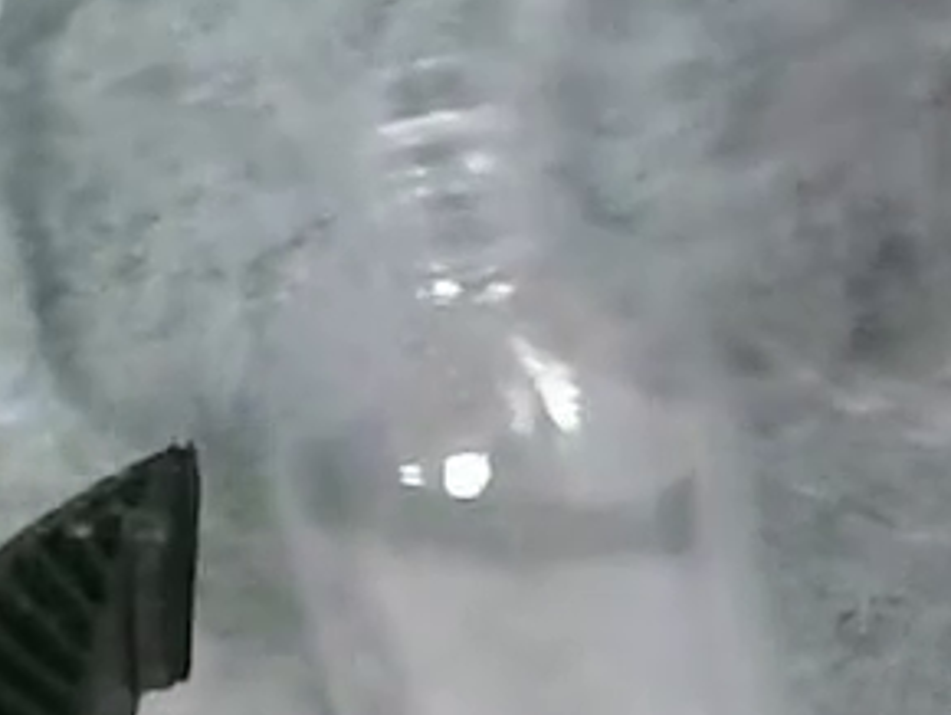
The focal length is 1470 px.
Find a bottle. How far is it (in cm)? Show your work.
Location: (516, 513)
Edge pixels: (307, 617), (754, 528)
Size in the image = √((754 - 307)² + (617 - 528)²) = 456 px
Physical size ≈ 5.3 cm
Depth = focal length × physical size / size in the image = 1470 × 5.3 / 456 = 17.1 cm
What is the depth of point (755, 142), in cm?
15.4
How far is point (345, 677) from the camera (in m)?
0.170
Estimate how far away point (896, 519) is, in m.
0.173
